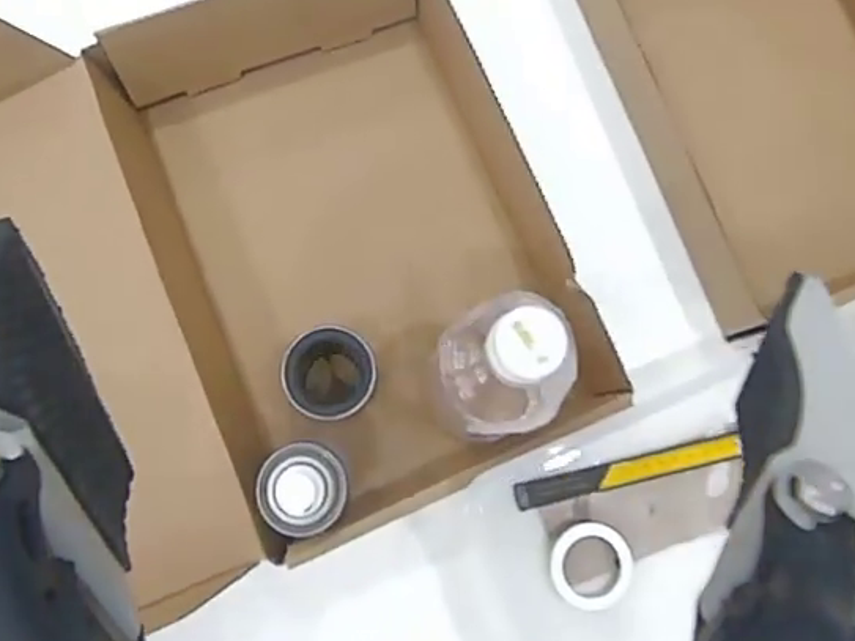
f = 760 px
(1) Judging by the image, how wide do you think the small can at (301,490) is? Tell me briefly.
Solution: That'd be about 0.043 m.
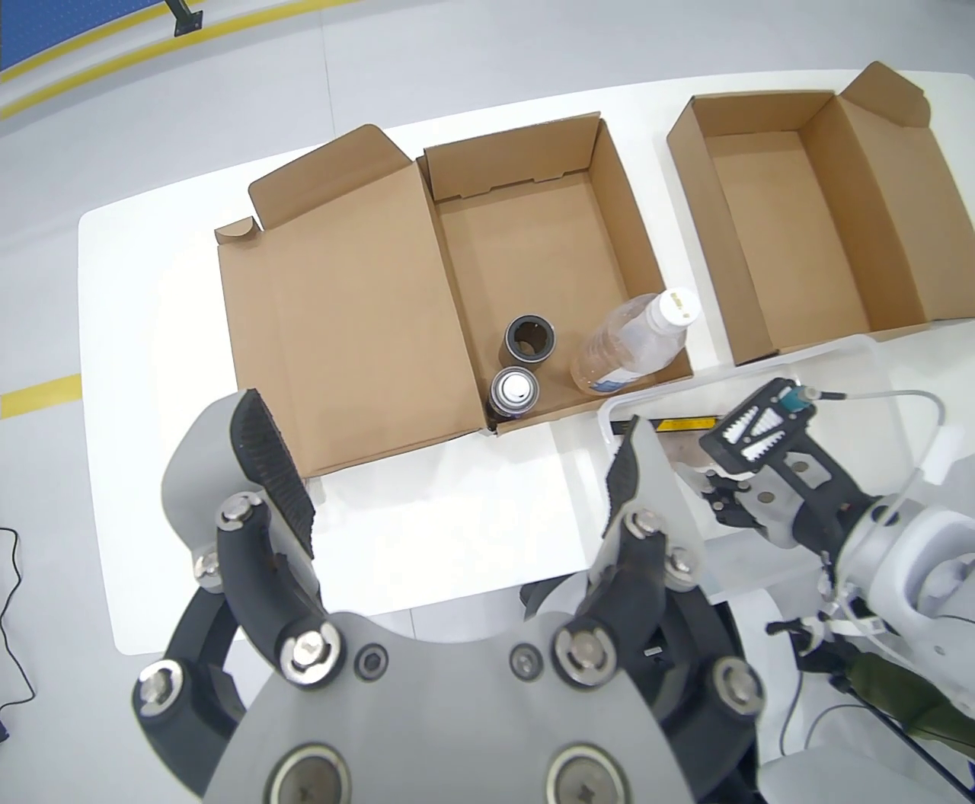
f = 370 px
(2) Judging by the image, how wide do you think the plastic bottle at (634,342) is? Tell me briefly.
Solution: That'd be about 0.064 m.
